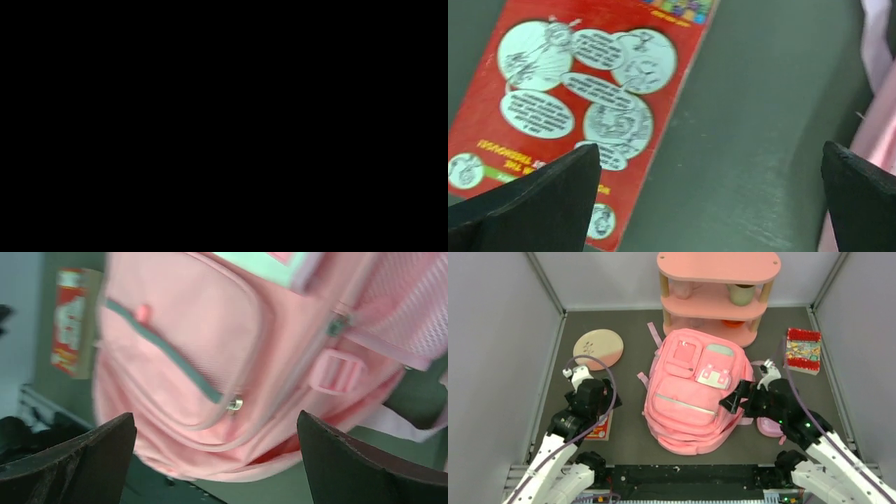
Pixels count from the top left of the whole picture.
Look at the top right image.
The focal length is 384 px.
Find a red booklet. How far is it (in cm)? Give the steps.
Pixel: (579, 69)
Edge pixels: (486, 46), (668, 121)
Apparent size = sqrt((668 - 486)**2 + (121 - 46)**2) = 197 px
True size ~ 12.8 cm
Distance = focal length * true size / apparent size = 384 * 12.8 / 197 = 25.0 cm
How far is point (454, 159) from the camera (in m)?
0.24
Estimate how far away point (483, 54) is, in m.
0.26
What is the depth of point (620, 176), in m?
0.25
